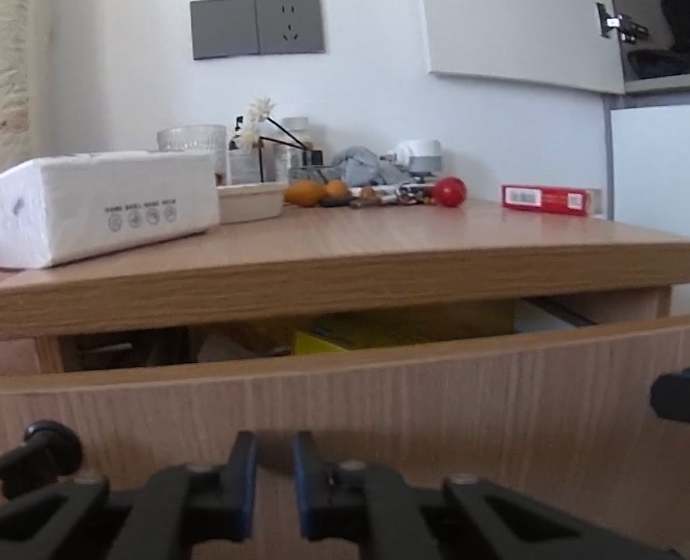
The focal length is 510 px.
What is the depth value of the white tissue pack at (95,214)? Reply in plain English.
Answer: About 9.8 inches.
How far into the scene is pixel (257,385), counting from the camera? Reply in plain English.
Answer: The depth is 6.0 inches.
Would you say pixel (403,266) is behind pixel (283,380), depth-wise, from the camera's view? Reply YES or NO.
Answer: YES.
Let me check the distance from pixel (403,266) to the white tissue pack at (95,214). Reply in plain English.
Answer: Close to 6.4 inches.
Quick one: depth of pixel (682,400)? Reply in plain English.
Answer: About 6.6 inches from the camera.
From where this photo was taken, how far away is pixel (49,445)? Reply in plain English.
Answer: I'd say 5.4 inches.
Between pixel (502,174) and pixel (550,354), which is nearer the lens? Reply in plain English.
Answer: Pretty sure it's pixel (550,354).
